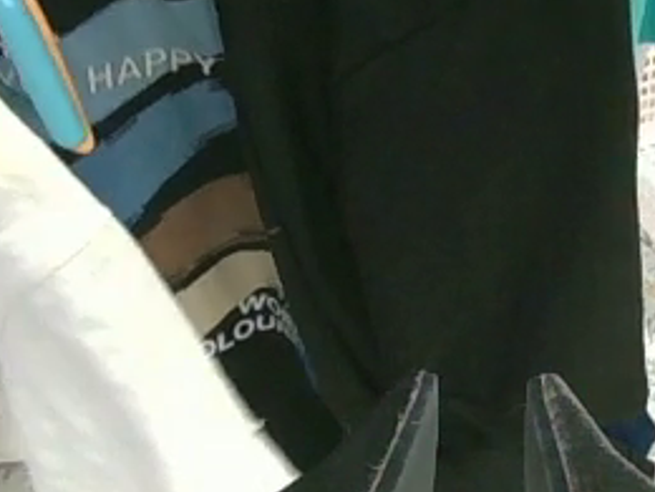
Identify whichever of the point at [144, 34] and the point at [235, 258] lies farther from the camera. -> the point at [235, 258]
Identify whichever of the point at [212, 238] and the point at [139, 6] lies farther from the camera. -> the point at [212, 238]
How far from the point at [124, 155] is the point at [235, 258] (centimeters)? -> roughly 6.6 cm
Depth to the point at [447, 248], please. Answer in centimeters. -> roughly 40.0 cm
